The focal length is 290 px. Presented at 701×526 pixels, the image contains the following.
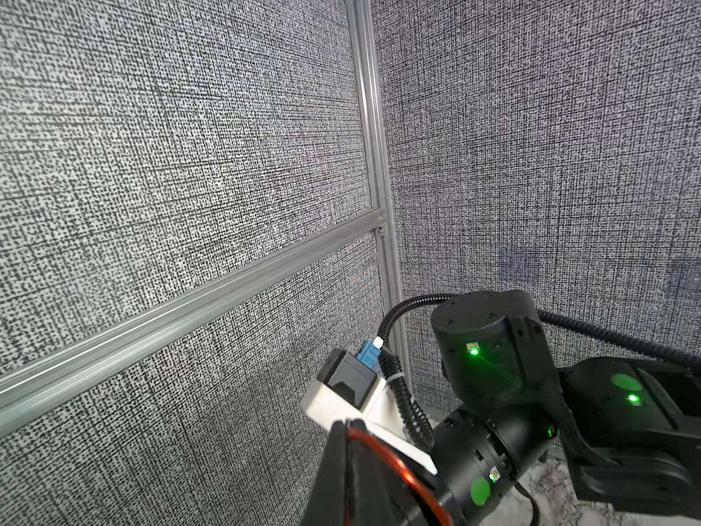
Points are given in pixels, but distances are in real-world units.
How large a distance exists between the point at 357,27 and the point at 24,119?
1.731ft

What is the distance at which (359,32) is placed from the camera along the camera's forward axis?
1.837 feet

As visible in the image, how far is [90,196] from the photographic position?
9.93 inches

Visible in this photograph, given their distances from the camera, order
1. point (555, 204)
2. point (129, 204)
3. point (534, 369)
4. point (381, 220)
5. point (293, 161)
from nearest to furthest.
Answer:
1. point (534, 369)
2. point (129, 204)
3. point (293, 161)
4. point (555, 204)
5. point (381, 220)

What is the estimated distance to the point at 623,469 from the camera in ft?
0.530

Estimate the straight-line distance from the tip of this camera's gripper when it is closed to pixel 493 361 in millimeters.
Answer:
134

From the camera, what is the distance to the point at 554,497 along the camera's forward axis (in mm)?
510

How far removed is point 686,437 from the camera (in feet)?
0.518

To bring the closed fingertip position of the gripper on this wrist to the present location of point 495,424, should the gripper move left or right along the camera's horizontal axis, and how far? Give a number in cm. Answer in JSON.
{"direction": "right", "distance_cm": 10.2}

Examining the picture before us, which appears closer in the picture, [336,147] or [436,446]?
[436,446]

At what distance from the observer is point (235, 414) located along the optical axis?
384mm

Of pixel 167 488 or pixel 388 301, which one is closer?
pixel 167 488

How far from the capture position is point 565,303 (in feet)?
1.802

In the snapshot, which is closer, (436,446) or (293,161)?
(436,446)

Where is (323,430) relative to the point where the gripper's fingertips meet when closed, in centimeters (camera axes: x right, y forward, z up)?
(-4.9, 44.7, -24.0)

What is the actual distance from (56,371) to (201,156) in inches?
9.16

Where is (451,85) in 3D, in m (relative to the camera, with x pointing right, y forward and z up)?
(0.177, 0.533, 0.295)

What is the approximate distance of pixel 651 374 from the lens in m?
0.194

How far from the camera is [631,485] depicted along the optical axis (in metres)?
0.161

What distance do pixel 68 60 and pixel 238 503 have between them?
498mm

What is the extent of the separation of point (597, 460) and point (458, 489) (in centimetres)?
8.0

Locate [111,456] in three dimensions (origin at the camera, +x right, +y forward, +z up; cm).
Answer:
(-22.9, 26.9, -17.3)

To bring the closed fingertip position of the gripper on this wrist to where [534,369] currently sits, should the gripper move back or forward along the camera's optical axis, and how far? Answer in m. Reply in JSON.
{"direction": "forward", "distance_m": 0.098}

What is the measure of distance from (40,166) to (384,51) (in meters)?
0.556

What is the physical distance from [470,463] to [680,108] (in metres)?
0.531

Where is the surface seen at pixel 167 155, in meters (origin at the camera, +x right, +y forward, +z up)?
(-0.193, 0.304, 0.105)

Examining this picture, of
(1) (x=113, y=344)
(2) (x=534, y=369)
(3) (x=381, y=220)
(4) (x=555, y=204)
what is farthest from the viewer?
(3) (x=381, y=220)
